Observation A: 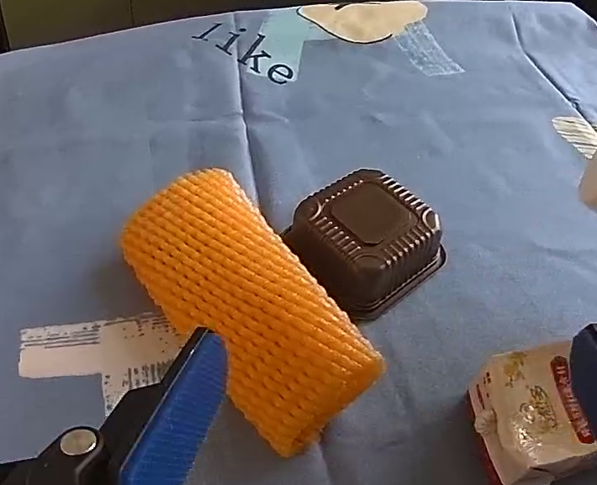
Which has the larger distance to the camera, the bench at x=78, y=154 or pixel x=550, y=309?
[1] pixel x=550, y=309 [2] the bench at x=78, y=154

2

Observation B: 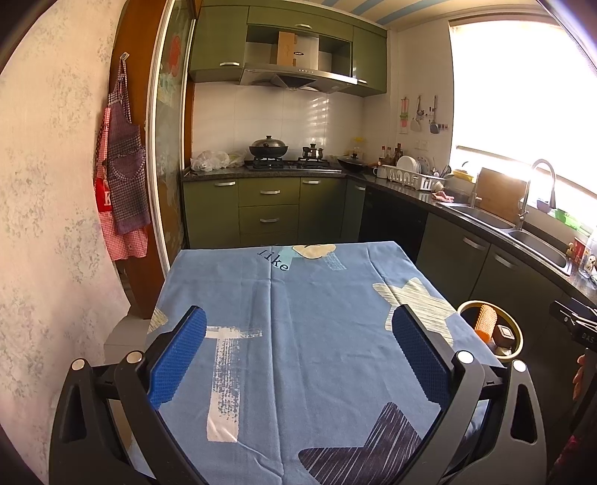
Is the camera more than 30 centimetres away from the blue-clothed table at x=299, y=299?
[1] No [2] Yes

2

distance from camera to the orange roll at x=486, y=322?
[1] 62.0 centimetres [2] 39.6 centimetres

2

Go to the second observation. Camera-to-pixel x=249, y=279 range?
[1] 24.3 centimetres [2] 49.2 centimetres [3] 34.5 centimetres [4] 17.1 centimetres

2

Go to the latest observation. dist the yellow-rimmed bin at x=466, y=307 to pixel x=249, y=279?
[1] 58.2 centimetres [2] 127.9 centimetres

1

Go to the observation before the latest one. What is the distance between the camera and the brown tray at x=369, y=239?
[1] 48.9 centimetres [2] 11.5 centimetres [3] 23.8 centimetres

3

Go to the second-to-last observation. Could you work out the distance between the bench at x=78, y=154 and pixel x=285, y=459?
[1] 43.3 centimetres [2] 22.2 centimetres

2

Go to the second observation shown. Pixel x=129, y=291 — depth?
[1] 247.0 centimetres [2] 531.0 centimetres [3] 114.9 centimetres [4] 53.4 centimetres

3

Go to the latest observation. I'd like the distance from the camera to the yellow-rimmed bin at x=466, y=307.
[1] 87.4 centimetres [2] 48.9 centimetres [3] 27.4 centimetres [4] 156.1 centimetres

2

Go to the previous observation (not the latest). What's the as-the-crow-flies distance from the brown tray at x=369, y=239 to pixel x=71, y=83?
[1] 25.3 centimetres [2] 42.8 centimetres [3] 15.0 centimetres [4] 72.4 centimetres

1

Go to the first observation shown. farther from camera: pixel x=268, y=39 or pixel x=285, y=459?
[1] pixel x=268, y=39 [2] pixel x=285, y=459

1

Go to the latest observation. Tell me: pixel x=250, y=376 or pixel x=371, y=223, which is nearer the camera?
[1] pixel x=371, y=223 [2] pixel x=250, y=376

2

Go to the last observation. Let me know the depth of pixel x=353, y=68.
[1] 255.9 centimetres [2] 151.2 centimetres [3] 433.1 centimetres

2

